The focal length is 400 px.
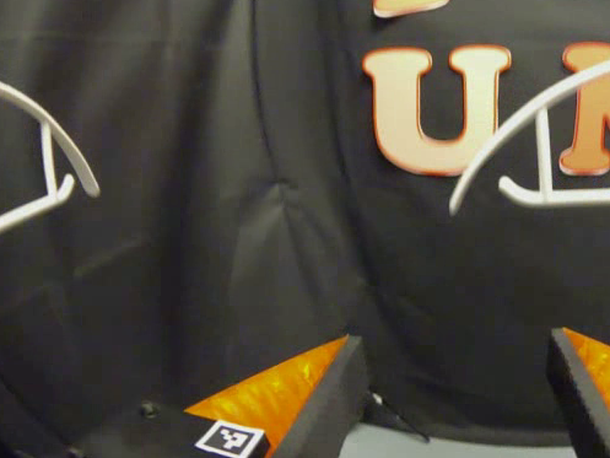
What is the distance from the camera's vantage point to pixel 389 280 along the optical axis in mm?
1094

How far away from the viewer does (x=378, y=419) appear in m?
1.341

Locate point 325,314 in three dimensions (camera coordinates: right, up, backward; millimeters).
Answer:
(50, -301, -1205)

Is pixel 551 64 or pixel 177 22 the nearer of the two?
pixel 551 64

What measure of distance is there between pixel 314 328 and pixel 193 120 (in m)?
0.742

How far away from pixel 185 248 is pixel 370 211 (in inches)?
19.67

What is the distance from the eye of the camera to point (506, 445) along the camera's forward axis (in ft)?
3.535

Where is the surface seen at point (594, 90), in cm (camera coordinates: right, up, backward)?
(61.2, 33.6, -62.6)

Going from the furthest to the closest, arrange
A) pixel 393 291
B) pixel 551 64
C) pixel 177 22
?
pixel 393 291 → pixel 177 22 → pixel 551 64

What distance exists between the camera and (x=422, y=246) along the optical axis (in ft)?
3.273

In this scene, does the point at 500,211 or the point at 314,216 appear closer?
the point at 500,211

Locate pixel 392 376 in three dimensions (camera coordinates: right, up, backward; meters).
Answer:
(0.249, -0.574, -1.240)

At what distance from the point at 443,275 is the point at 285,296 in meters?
0.440

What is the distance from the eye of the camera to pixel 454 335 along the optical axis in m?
1.052

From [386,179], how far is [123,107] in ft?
2.201

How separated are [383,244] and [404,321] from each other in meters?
0.280

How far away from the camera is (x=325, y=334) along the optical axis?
1.210 m

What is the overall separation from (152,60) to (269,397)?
0.821 meters

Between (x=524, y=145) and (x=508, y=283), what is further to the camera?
(x=508, y=283)

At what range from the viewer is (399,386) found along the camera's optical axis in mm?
1244

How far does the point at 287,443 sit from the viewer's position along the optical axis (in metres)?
0.096

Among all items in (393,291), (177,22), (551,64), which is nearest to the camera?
(551,64)

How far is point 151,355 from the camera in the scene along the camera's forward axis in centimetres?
73.8
